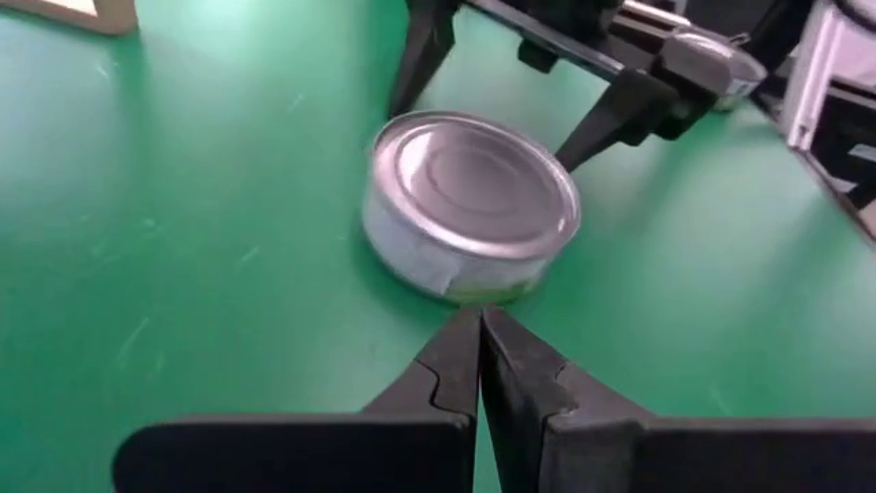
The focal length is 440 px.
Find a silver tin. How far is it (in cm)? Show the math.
Position in the image: (472, 217)
Edge pixels: (371, 178), (566, 243)
Size in pixels = √((566 − 371)² + (243 − 178)²) = 206 px
Actual size ≈ 7.3 cm
Depth = focal length × actual size / size in pixels = 440 × 7.3 / 206 = 15.6 cm
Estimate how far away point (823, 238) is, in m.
0.282
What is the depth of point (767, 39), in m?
0.414
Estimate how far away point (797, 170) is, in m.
0.346
